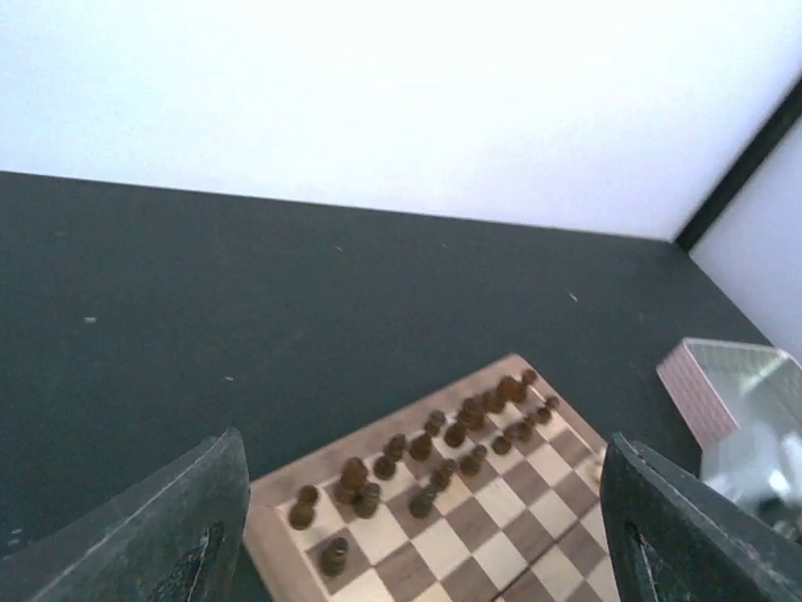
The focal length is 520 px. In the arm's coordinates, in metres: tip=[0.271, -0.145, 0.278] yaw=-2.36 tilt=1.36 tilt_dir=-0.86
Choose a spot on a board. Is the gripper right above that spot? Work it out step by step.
Board: pixel (514, 532)
Spot straight below the gripper: below the image
Error right in the image ≈ 0.147 m
Error up in the image ≈ 0.124 m
Image right, in the arm's axes = (cos(yaw), sin(yaw)) = (cos(-2.36), sin(-2.36)) = (-0.710, -0.704)
Image up, in the arm's axes = (-sin(yaw), cos(yaw)) = (0.704, -0.710)
Move = error right * image right + error up * image up = 0.147 * (-0.710, -0.704) + 0.124 * (0.704, -0.710) = (-0.017, -0.192) m
New position = tip + move = (0.271, -0.145) + (-0.017, -0.192) = (0.254, -0.337) m
Distance to move = sqrt((-0.017)^2 + (-0.192)^2) = 0.193 m
Lined up (within 0.02 m)? 0.193 >= 0.02, so no
